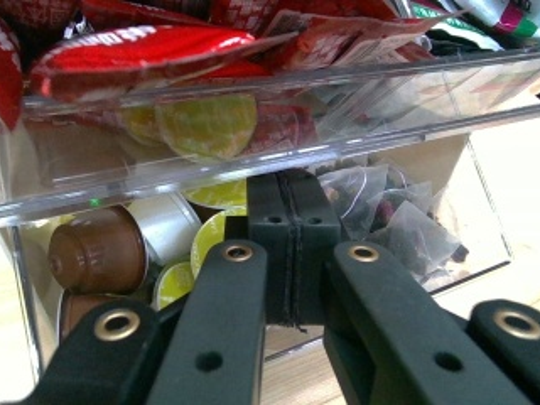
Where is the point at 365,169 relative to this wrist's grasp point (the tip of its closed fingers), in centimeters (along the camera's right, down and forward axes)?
(5.7, -2.4, 13.0)

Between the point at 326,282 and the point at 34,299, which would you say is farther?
the point at 34,299

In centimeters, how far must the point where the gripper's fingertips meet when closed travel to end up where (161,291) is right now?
9.0

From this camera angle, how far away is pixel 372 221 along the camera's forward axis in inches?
9.72

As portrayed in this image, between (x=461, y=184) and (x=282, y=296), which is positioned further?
(x=461, y=184)

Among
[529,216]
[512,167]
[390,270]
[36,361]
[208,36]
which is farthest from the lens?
[512,167]

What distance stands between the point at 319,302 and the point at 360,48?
5.7cm

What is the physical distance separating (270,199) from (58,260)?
0.125 metres

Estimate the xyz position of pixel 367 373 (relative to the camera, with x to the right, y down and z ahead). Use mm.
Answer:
(18, 32, 69)

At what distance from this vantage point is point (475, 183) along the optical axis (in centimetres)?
24.1

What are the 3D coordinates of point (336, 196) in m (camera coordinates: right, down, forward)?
(0.041, -0.004, 0.230)

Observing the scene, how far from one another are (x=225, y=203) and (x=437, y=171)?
0.152 metres

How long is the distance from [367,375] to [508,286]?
12.18 inches

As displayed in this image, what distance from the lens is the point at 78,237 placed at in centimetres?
17.3

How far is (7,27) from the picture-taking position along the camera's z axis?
6.5cm

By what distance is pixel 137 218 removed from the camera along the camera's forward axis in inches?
7.33

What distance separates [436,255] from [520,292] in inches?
5.71

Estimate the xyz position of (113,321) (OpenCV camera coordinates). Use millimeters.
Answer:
(-26, 20, 60)

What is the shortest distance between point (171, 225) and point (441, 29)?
0.146m

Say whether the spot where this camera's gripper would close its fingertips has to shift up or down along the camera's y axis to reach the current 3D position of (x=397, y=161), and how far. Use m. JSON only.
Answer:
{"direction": "up", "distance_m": 0.031}

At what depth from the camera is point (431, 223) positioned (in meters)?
0.231

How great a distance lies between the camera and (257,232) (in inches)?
3.51

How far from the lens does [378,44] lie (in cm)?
6.9

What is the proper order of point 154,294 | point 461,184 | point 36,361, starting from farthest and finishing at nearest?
1. point 461,184
2. point 154,294
3. point 36,361

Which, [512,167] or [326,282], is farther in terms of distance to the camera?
[512,167]

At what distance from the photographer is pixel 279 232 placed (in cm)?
8.9

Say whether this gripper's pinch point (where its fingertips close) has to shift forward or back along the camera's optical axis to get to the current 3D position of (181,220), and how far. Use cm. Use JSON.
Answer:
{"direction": "forward", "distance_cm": 7.8}
